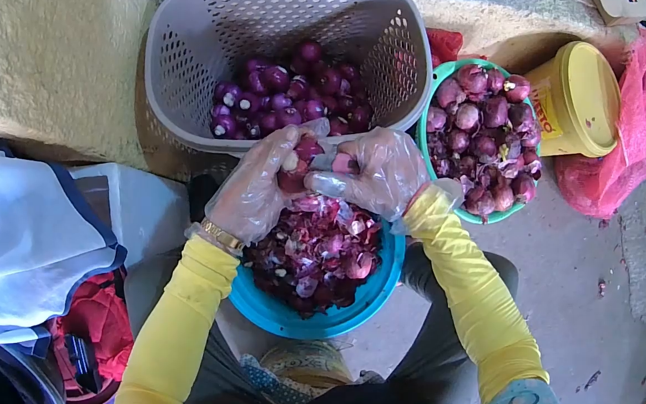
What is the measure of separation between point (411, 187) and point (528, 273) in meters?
0.829

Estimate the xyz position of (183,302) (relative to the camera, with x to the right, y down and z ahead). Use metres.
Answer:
(-0.141, 0.108, 0.326)

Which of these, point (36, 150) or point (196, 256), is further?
point (36, 150)

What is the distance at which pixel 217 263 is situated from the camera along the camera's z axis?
1.123ft

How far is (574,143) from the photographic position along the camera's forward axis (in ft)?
2.134

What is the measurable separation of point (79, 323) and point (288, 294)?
0.464 metres

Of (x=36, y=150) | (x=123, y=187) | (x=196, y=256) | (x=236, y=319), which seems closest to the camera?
(x=196, y=256)

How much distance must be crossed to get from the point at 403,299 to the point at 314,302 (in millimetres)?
273

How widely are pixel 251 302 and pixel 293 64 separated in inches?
21.77

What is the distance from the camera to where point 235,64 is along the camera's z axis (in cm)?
77.1

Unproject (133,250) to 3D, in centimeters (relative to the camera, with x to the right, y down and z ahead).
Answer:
(-29.9, 8.5, 48.8)

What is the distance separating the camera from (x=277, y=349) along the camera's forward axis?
78.9 centimetres

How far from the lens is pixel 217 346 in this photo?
41.4 centimetres

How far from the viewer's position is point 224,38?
26.20 inches

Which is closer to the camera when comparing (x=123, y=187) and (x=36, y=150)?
(x=36, y=150)

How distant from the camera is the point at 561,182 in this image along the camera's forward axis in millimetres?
905

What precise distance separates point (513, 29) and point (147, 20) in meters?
0.814

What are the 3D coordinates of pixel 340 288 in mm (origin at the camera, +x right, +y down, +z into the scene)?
(41, 198, 771)

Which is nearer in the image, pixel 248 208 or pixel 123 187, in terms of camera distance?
pixel 248 208

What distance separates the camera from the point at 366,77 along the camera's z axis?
0.785 m

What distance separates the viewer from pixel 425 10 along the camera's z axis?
0.606 meters

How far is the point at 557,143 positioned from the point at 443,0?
48.5cm

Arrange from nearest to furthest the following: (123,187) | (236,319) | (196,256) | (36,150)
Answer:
(196,256) → (36,150) → (123,187) → (236,319)
